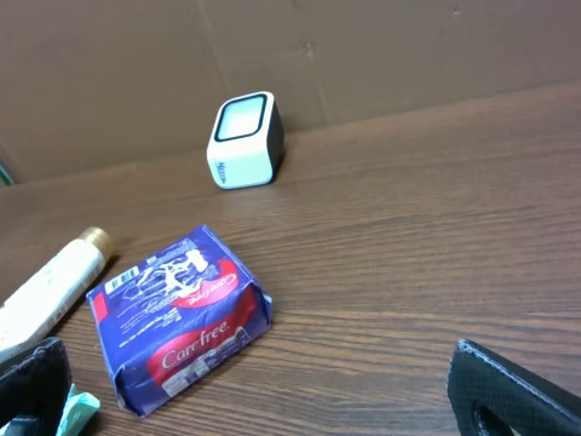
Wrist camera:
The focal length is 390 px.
### how far from the white tube are the gripper tips right now
Report lengths in cm.
The white tube is 37.5 cm away.

